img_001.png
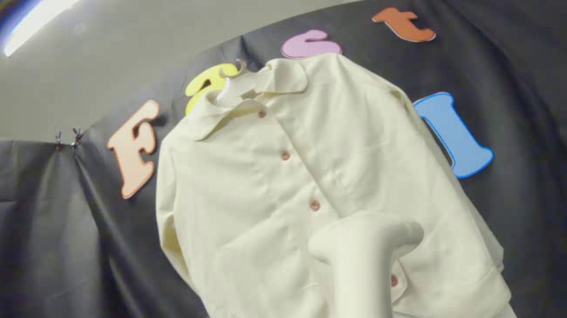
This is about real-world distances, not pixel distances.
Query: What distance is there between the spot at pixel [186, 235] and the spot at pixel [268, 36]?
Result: 0.962 m
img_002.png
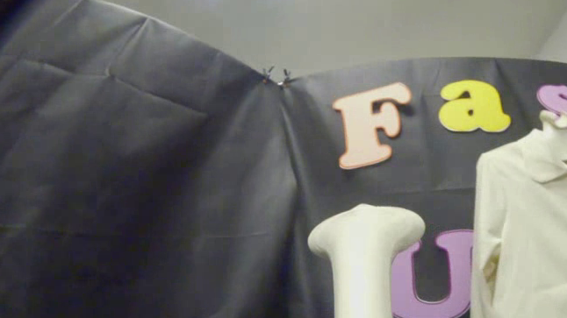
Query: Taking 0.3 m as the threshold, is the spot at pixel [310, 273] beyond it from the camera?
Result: yes
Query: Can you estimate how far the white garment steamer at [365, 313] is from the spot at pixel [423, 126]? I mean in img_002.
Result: 0.842 m
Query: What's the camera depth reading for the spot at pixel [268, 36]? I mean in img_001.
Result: 1.080 m
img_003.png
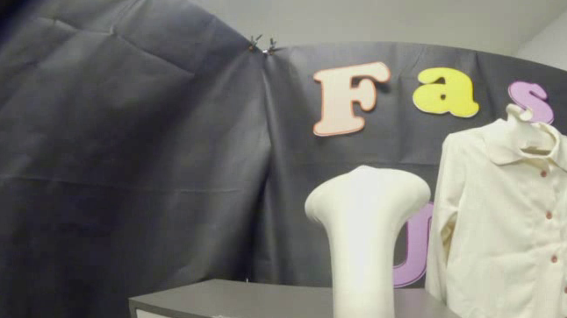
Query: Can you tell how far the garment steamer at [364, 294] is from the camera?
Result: 0.123 m
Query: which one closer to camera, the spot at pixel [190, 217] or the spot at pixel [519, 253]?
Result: the spot at pixel [519, 253]
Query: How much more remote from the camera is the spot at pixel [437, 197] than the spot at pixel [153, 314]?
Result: 0.104 m
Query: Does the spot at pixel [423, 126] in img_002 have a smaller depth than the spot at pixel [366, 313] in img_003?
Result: no
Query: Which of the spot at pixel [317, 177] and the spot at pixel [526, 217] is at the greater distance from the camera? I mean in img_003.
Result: the spot at pixel [317, 177]
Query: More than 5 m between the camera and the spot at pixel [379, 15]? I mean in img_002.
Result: no
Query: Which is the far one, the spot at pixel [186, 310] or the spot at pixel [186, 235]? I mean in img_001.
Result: the spot at pixel [186, 310]
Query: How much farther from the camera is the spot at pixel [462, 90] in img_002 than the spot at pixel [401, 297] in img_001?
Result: 0.537 m
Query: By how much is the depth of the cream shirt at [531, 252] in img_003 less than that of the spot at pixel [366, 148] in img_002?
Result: 0.520 m
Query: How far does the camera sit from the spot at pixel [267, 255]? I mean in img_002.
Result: 0.698 m
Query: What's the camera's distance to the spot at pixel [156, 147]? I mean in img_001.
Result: 0.936 m
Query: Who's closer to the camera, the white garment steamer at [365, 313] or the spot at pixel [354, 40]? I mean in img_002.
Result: the white garment steamer at [365, 313]
